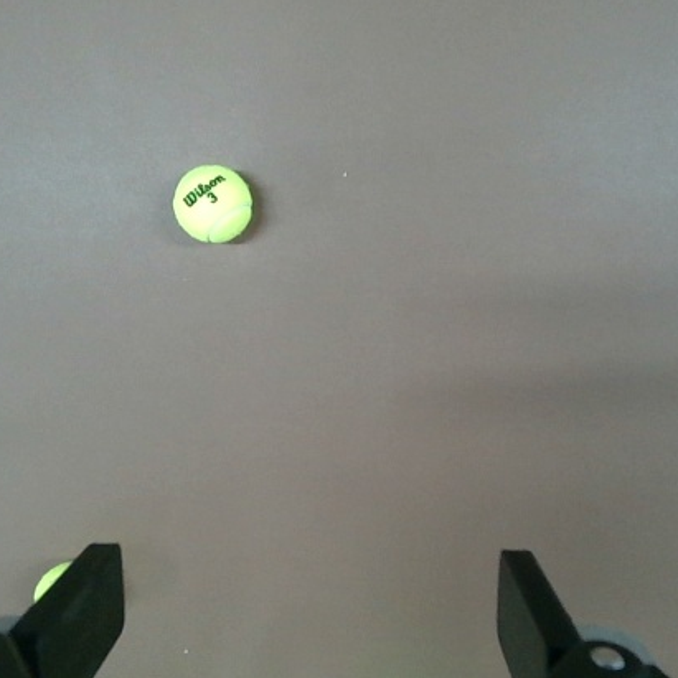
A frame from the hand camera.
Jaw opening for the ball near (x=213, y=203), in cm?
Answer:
7.0 centimeters
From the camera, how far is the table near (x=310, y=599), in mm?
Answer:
682 millimeters
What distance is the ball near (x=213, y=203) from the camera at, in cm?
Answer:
55.0 centimeters
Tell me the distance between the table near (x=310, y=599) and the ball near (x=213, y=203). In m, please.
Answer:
0.423 meters
